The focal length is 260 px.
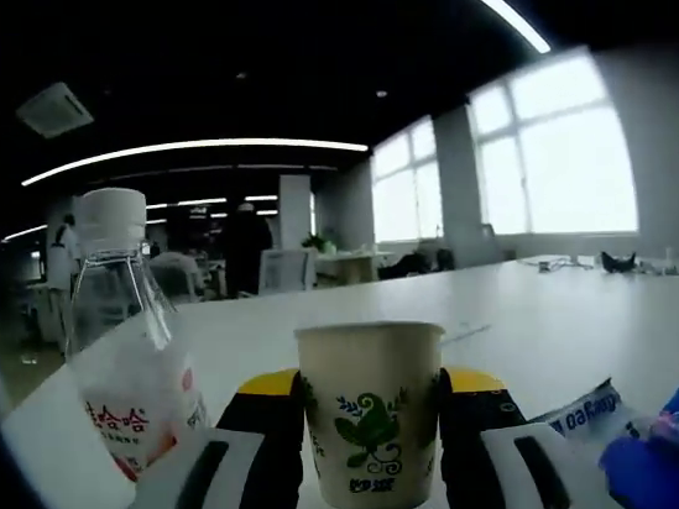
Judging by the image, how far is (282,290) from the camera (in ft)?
6.473

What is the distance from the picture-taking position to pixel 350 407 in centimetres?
8.3

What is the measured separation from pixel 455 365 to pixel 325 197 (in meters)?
5.983

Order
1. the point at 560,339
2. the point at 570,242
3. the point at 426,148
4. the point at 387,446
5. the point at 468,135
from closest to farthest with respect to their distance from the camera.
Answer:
1. the point at 387,446
2. the point at 560,339
3. the point at 570,242
4. the point at 468,135
5. the point at 426,148

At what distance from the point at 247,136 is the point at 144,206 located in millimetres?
4526

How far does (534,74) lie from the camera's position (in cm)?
159.0

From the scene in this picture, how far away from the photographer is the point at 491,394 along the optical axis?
70 millimetres

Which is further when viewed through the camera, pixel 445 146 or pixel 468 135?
pixel 445 146

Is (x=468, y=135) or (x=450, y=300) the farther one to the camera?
(x=468, y=135)

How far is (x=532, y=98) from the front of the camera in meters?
1.714

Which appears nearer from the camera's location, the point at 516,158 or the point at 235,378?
the point at 235,378

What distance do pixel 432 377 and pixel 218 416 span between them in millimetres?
212

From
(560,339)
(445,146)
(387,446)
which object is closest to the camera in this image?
(387,446)

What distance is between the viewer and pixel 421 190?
348.8 centimetres

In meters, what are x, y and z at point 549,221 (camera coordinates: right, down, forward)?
(1.896, -0.314, 1.808)

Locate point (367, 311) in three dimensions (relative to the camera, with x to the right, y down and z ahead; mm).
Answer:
(61, 124, 556)

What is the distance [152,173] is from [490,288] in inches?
225.28

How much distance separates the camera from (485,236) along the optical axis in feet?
4.806

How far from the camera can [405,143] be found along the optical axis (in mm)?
3729

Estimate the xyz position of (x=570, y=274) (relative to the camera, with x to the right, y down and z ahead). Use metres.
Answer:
(0.831, 0.070, 0.672)

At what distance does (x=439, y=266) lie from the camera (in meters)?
2.590

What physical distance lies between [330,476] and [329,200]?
6.107 m

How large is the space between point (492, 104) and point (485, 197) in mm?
1106
